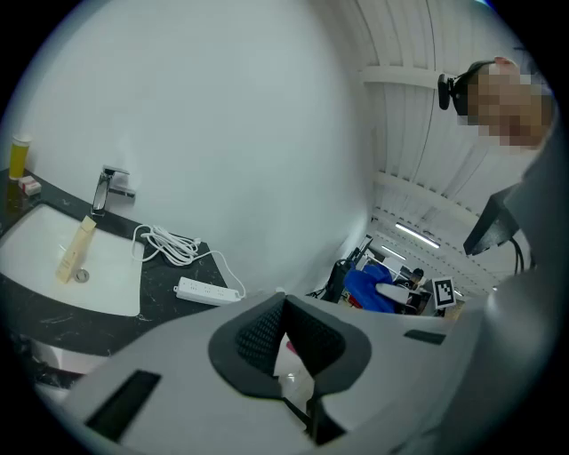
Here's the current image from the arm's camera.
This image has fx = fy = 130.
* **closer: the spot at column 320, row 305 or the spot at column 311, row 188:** spot at column 320, row 305
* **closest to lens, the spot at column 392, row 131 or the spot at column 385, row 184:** spot at column 392, row 131
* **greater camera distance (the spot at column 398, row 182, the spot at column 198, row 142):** spot at column 398, row 182
